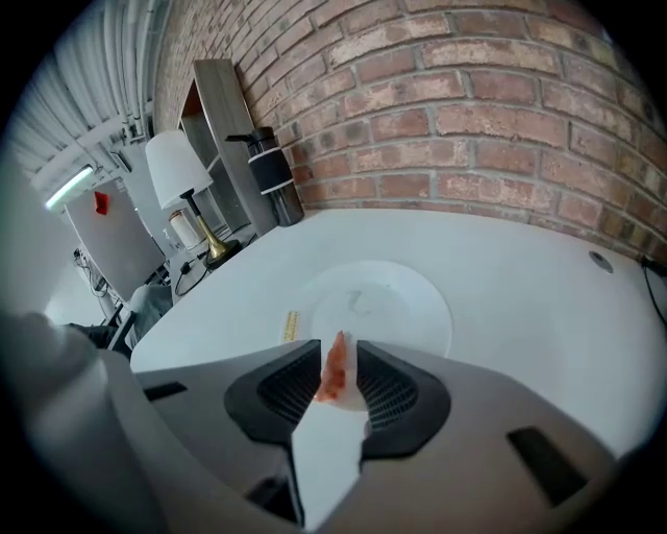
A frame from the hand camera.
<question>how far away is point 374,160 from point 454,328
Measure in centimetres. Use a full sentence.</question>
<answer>A straight line from point 454,328 to point 374,160 would be 31.8 centimeters long.</answer>
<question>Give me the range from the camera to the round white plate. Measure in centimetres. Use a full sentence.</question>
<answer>From the lens, the round white plate is about 14.8 centimeters away.</answer>
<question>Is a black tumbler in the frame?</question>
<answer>Yes.</answer>
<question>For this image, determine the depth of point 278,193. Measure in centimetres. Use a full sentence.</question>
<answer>The range from the camera to point 278,193 is 34.7 centimeters.</answer>
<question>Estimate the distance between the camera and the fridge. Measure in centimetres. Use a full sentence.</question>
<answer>I don't see any fridge in this image.</answer>
